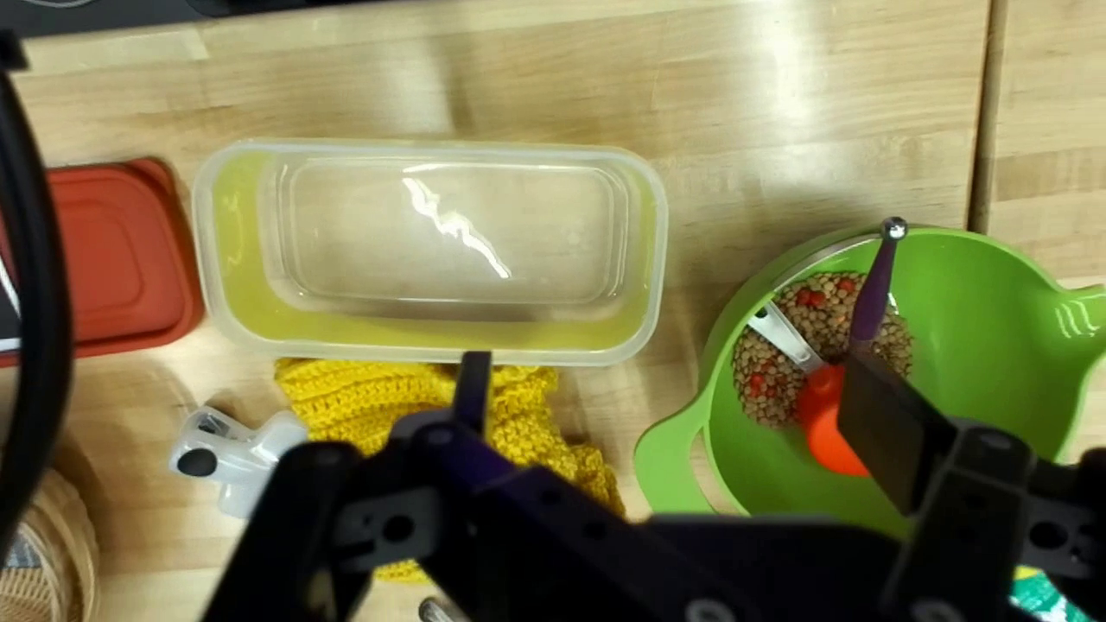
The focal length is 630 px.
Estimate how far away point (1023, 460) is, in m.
0.111
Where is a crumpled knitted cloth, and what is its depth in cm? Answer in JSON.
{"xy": [346, 398], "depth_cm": 39.7}
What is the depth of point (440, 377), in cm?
37.0
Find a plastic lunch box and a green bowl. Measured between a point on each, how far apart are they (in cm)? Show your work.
Plastic lunch box: at (423, 332), depth ≈ 38.1 cm
Green bowl: at (976, 345), depth ≈ 37.0 cm
Gap across the image ≈ 32.5 cm
Depth gap = 38.1 − 37.0 = 1.1 cm
Total distance = √(gap across the image² + depth gap²) = √(32.5² + 1.1²) = 32.5 cm
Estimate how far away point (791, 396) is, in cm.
40.0
